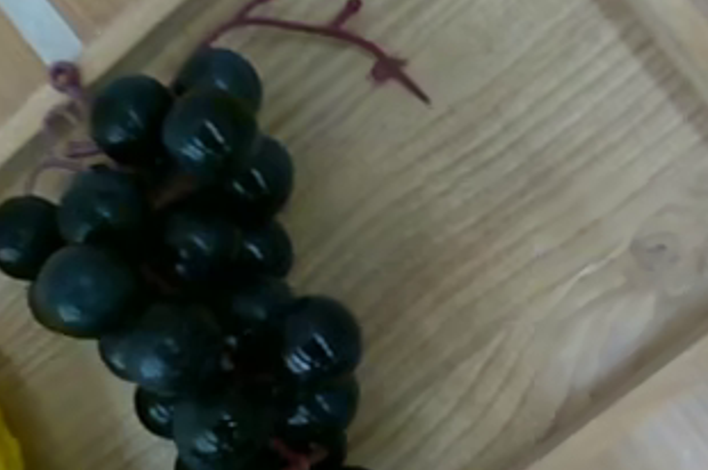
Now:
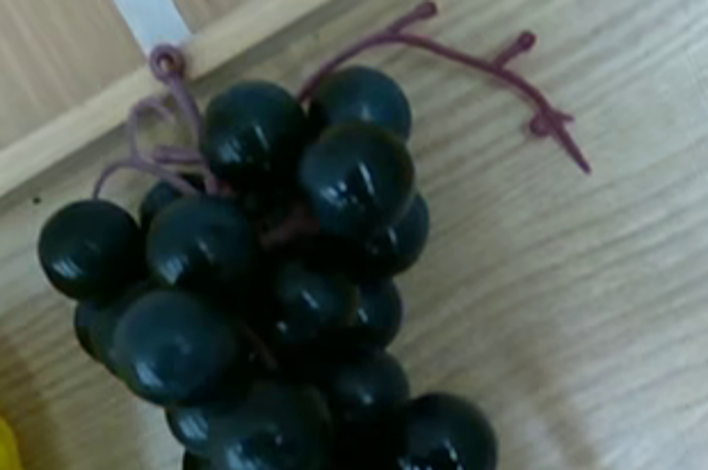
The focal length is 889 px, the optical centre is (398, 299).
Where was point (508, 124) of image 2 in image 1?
[355, 76]
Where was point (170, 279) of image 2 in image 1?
[78, 240]
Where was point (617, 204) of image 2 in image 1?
[459, 126]
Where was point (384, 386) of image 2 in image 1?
[274, 303]
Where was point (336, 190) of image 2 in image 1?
[194, 146]
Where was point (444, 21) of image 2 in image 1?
[287, 1]
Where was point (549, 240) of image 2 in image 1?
[409, 167]
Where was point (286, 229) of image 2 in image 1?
[175, 190]
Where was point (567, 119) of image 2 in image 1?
[403, 63]
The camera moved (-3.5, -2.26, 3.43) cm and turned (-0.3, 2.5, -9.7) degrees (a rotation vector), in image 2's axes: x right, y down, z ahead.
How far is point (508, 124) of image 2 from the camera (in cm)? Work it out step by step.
Match in image 1: (355, 76)
Lens distortion: small
Without the rotation = (355, 76) rotated by (0.3, -2.5, 9.7) degrees = (355, 63)
Disparity in x = 355 − 508 = -153 px
Pixels from centre = 355 − 398 = -43 px
Depth = (focal length × move right − pixels from centre × move ahead) / disparity = (889 × (-3.5) − (-43) × 3.43) / (-153) = (-3111.5 − (-147.49)) / (-153) = -2964.01 / (-153) = 19.4 cm
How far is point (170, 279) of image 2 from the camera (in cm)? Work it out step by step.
Match in image 1: (78, 240)
Lens distortion: small
Without the rotation = (78, 240) rotated by (0.3, -2.5, 9.7) degrees = (49, 177)
Disparity in x = 49 − 170 = -121 px
Pixels from centre = 49 − 398 = -349 px
Depth = (focal length × move right − pixels from centre × move ahead) / disparity = (889 × (-3.5) − (-349) × 3.43) / (-121) = (-3111.5 − (-1197.07)) / (-121) = -1914.43 / (-121) = 15.8 cm
